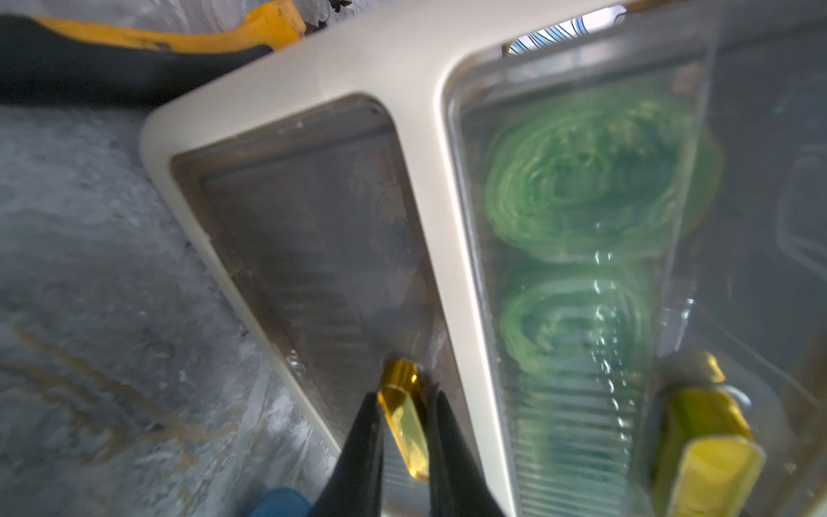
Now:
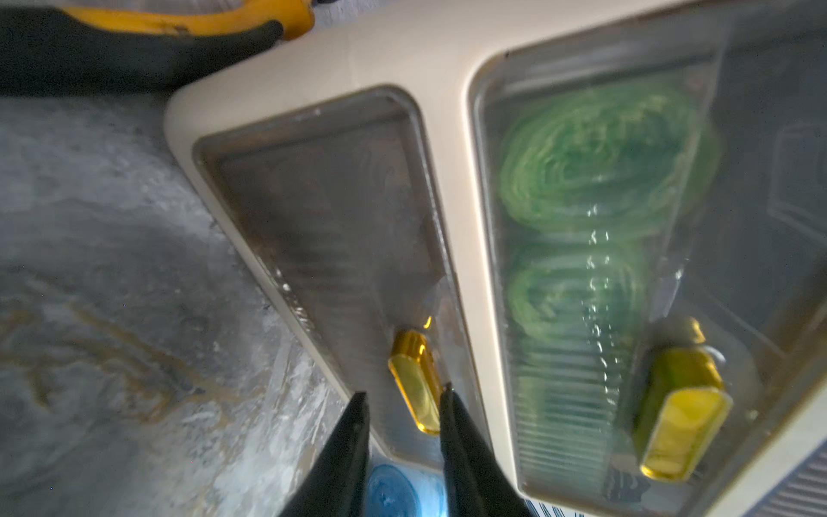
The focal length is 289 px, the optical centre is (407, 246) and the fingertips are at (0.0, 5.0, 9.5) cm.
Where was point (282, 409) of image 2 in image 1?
[256, 450]
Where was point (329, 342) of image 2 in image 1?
[314, 374]
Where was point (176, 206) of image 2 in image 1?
[149, 222]
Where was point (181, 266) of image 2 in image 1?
[149, 286]
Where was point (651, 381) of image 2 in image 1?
[666, 428]
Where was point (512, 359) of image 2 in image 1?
[508, 398]
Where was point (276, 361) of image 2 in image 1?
[252, 394]
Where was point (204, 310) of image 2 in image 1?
[171, 335]
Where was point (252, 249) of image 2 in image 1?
[230, 270]
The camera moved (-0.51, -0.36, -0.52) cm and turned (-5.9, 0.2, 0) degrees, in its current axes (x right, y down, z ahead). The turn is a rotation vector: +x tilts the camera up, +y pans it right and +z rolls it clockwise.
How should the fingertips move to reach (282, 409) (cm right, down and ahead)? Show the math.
In image 1: (256, 450)
Lens distortion: small
Corrected for the turn = (256, 450) rotated by (5.9, -0.2, 0) degrees = (264, 409)
Disparity in x = 264 - 282 = -18 px
Pixels from centre = 264 - 407 = -143 px
Depth = (focal length * move right - pixels from centre * move ahead) / disparity = (289 * (-0.51) - (-143) * (-0.52)) / (-18) = (-147.39 - 74.36) / (-18) = -221.75 / (-18) = 12.3 cm
Right of the camera ~ -5.3 cm
Down from the camera ~ 6.5 cm
Offset = (right, down, depth) - fingertips = (-5.3, 6.5, 12.3) - (0.0, 5.0, 9.5) = (-5.3, 1.5, 2.8) cm
Between the fingers? no
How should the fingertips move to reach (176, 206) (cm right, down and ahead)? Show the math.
In image 1: (149, 222)
Lens distortion: small
Corrected for the turn = (149, 222) rotated by (5.9, -0.2, 0) degrees = (144, 192)
Disparity in x = 144 - 176 = -32 px
Pixels from centre = 144 - 407 = -263 px
Depth = (focal length * move right - pixels from centre * move ahead) / disparity = (289 * (-0.51) - (-263) * (-0.52)) / (-32) = (-147.39 - 136.76) / (-32) = -284.15 / (-32) = 8.9 cm
Right of the camera = (x - centre x) * depth / focal length = (176 - 407) * 8.9 / 289 = -7.1 cm
Down from the camera = (y - centre y) * depth / focal length = (206 - 246) * 8.9 / 289 = -1.2 cm
Offset = (right, down, depth) - fingertips = (-7.1, -1.2, 8.9) - (0.0, 5.0, 9.5) = (-7.1, -6.2, -0.6) cm
Between the fingers? no
